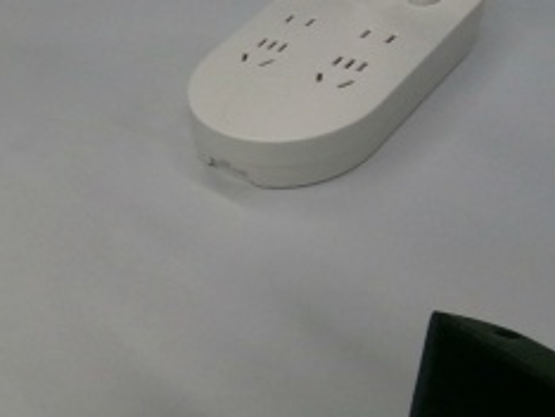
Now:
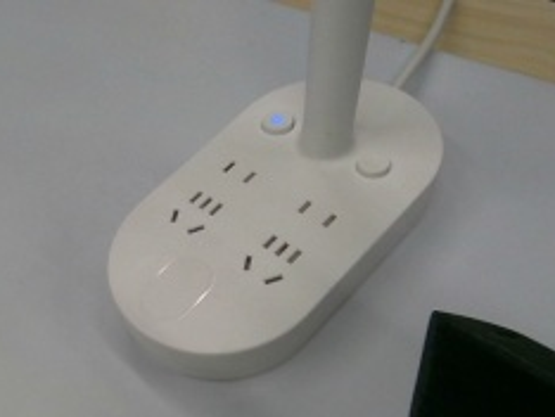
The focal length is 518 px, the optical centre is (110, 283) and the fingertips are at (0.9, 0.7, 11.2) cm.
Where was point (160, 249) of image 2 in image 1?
[235, 80]
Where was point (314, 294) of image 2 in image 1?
[386, 87]
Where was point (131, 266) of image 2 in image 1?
[210, 93]
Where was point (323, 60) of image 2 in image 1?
out of view
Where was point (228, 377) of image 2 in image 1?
[305, 181]
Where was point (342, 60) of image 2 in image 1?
out of view
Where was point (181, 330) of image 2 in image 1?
[262, 128]
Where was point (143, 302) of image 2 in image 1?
[224, 114]
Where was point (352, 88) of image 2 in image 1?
out of view
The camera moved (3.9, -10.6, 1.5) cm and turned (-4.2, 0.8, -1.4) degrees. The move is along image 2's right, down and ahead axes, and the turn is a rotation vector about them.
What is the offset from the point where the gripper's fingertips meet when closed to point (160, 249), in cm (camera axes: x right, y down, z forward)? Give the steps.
Match in image 1: (235, 80)
Lens distortion: small
Without the rotation = (235, 80) rotated by (4.2, -0.8, 1.4) degrees = (237, 39)
Shift in y = 39 - 249 = -210 px
Pixels from centre = 39 - 283 = -244 px
Depth = (focal length * move down - pixels from centre * move ahead) / shift = (518 * (-10.6) - (-244) * 1.5) / (-210) = (-5490.8 - (-366)) / (-210) = -5124.8 / (-210) = 24.4 cm
Right of the camera = (x - centre x) * depth / focal length = (160 - 110) * 24.4 / 518 = 2.4 cm
Down from the camera = (y - centre y) * depth / focal length = (249 - 283) * 24.4 / 518 = -1.6 cm
From the fingertips = (right, down, depth) - fingertips = (2.4, -1.6, 24.4) - (0.9, 0.7, 11.2) = (1.5, -2.3, 13.2) cm
Is that point where the fingertips would close? no
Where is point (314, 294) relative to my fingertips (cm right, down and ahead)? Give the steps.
Match in image 1: (386, 87)
Lens distortion: small
Without the rotation = (386, 87) rotated by (4.2, -0.8, 1.4) degrees = (390, 51)
Shift in y = 51 - 294 = -243 px
Pixels from centre = 51 - 283 = -232 px
Depth = (focal length * move down - pixels from centre * move ahead) / shift = (518 * (-10.6) - (-232) * 1.5) / (-243) = (-5490.8 - (-348)) / (-243) = -5142.8 / (-243) = 21.2 cm
Right of the camera = (x - centre x) * depth / focal length = (314 - 110) * 21.2 / 518 = 8.3 cm
Down from the camera = (y - centre y) * depth / focal length = (294 - 283) * 21.2 / 518 = 0.5 cm
From the fingertips = (right, down, depth) - fingertips = (8.3, 0.5, 21.2) - (0.9, 0.7, 11.2) = (7.4, -0.2, 10.0) cm
Is that point where the fingertips would close? no
